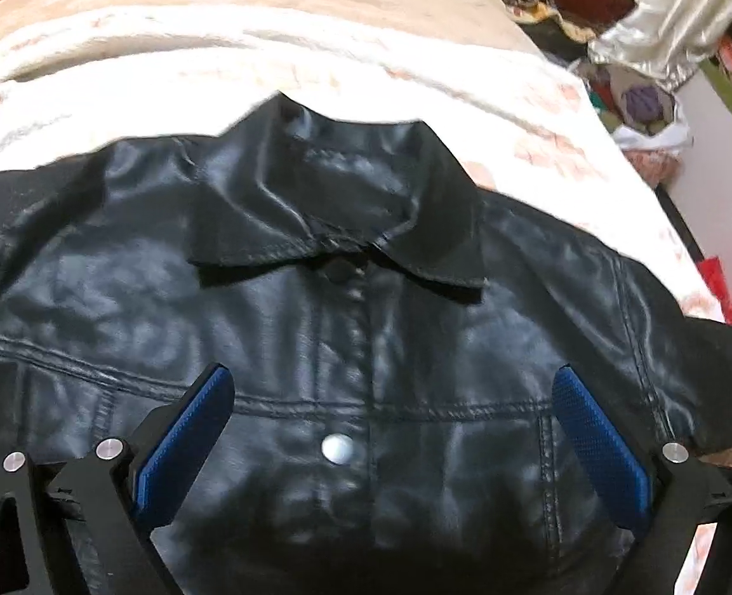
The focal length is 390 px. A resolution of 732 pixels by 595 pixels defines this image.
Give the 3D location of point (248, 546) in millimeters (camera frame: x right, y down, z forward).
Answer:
(-54, 113, 146)

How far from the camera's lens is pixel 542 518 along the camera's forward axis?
0.585 feet

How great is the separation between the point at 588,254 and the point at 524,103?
276 mm

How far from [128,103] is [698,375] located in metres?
0.54

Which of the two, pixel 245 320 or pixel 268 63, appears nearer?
pixel 245 320

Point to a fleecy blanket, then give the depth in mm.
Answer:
[188,73], 294 mm

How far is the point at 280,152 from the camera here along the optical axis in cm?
23.8

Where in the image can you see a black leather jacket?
(353, 340)

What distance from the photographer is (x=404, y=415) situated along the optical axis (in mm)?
198

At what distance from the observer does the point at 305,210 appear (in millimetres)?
229

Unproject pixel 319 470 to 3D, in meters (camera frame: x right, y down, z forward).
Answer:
(-0.023, 0.083, 0.174)

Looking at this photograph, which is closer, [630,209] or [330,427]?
[330,427]

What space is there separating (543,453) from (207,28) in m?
0.48

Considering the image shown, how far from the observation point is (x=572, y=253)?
269mm

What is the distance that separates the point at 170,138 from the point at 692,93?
185.5 centimetres

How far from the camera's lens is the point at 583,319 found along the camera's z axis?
246mm

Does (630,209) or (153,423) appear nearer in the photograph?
(153,423)

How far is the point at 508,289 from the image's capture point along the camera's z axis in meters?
0.25

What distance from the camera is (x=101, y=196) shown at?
0.19 meters
